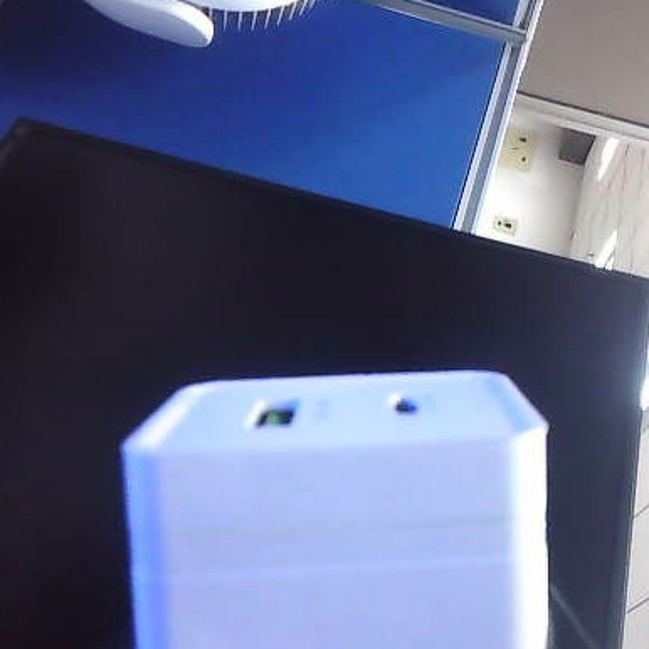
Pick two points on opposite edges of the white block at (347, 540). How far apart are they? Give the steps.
Actual size: about 4.6 cm
Endpoints: (131, 542), (546, 539)
Apparent size = sqrt((546 - 131)^2 + (542 - 539)^2) = 415 px
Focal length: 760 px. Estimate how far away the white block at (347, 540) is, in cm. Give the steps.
Distance from the camera = focal length * actual size / apparent size = 760 * 4.6 / 415 = 8.4 cm
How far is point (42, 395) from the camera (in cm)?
33.8
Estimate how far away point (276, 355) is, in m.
0.359
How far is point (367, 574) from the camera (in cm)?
8.6
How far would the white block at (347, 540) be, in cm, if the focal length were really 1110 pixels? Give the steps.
Distance from the camera = focal length * actual size / apparent size = 1110 * 4.6 / 415 = 12.3 cm
